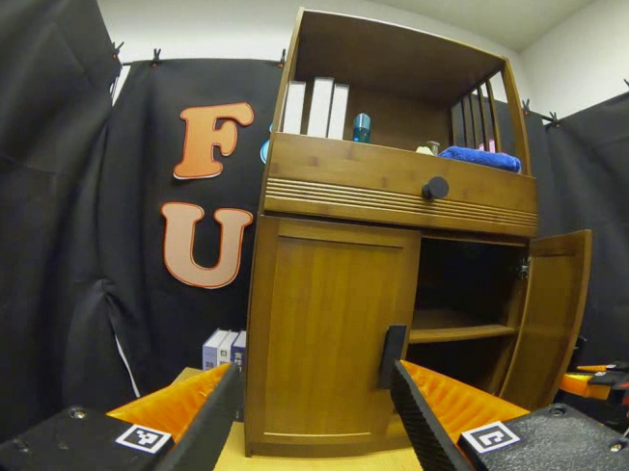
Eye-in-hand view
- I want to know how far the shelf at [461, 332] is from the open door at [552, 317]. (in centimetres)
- About 19.6 cm.
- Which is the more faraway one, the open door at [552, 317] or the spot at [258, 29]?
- The spot at [258, 29].
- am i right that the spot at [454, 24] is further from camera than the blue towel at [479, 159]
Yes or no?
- Yes.
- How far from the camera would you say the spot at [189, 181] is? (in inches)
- About 41.7 in.
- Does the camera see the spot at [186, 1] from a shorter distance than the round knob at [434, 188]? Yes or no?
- No.
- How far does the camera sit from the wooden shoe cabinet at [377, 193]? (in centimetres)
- About 51.9 cm.
